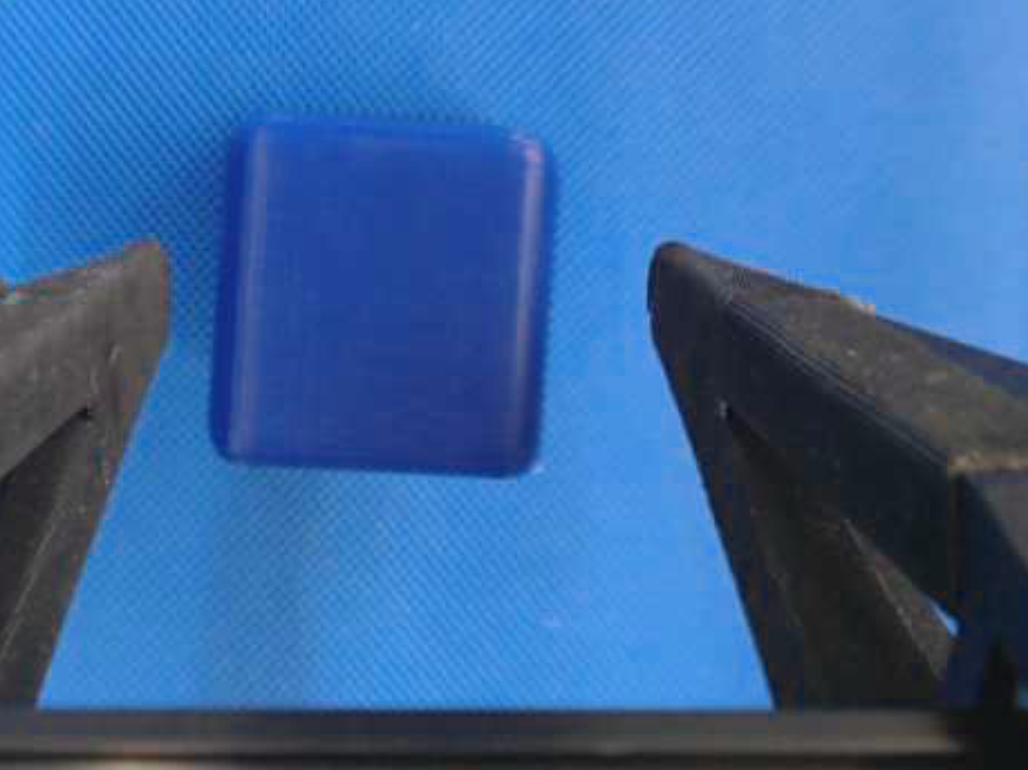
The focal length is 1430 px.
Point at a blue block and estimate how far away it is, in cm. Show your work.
Location: (388, 245)
Opposite edges: (373, 469), (390, 125)
Span in pixels = √((390 − 373)² + (469 − 125)²) = 344 px
Real span ≈ 3.7 cm
Distance = focal length × real span / span in pixels = 1430 × 3.7 / 344 = 15.4 cm
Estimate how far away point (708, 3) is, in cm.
19.3
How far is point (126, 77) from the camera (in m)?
0.188
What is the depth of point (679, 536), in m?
0.198
